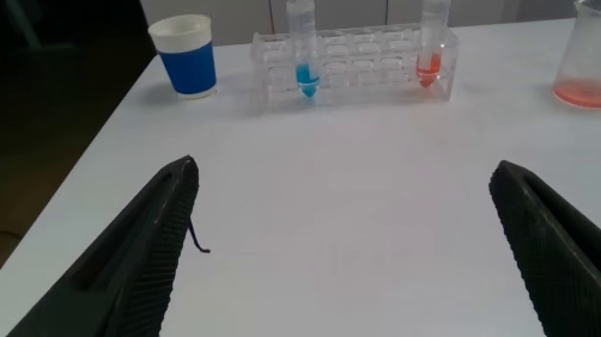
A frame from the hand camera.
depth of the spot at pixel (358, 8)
Maybe 132.9 cm.
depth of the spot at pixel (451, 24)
Maybe 119.6 cm.
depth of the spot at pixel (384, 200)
Maybe 34.8 cm.
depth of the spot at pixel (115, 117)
Maybe 51.0 cm.
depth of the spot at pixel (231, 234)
Maybe 33.2 cm.
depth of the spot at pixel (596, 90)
Maybe 42.2 cm.
